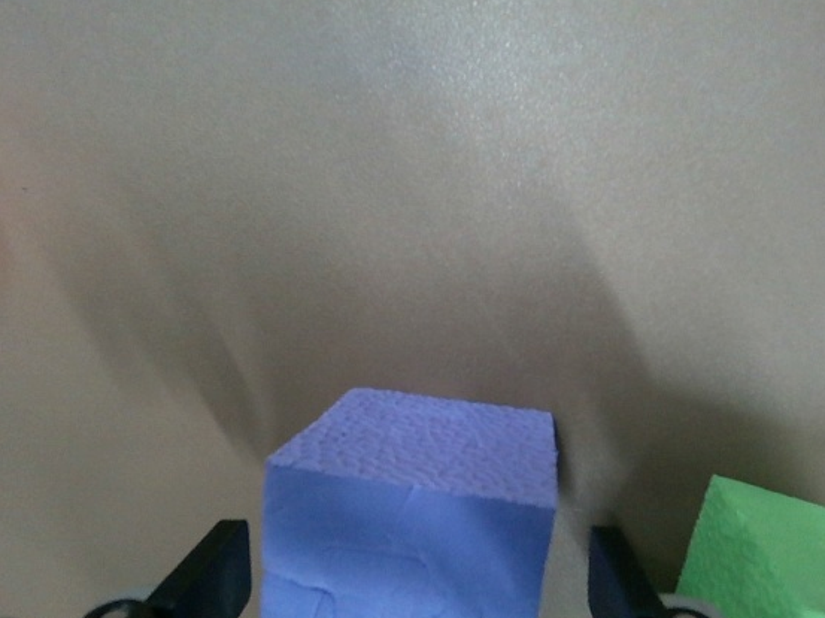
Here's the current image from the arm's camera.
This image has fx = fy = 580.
Please say if the green block near (785, 565) is on the left or right of the tool. -> right
Is the purple block near (411, 502) inside 7 centimetres of the manipulator's finger tips? -> yes
What distance is the green block near (785, 565) from the camera at? -> 12.2 centimetres
